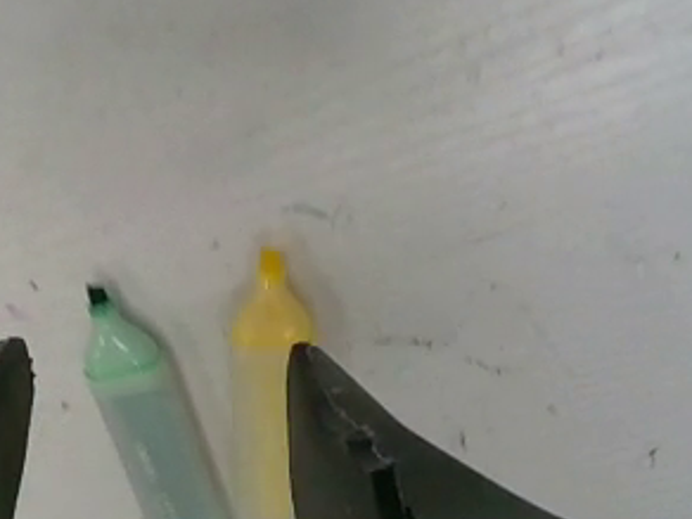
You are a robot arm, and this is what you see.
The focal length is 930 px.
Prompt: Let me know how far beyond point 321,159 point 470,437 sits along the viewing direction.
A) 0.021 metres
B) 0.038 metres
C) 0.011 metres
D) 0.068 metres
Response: B

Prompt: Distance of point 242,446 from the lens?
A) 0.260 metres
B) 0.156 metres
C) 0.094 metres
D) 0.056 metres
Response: A

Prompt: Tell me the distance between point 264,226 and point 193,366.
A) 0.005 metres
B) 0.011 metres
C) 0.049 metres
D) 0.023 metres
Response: C

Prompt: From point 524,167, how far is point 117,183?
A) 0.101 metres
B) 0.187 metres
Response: A

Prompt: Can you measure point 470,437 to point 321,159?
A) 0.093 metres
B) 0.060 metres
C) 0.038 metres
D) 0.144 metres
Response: A

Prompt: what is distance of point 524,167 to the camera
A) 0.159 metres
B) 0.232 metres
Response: B

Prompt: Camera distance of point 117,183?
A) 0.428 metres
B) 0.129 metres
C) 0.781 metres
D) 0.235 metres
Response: D

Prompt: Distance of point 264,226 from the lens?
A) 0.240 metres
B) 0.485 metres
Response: A

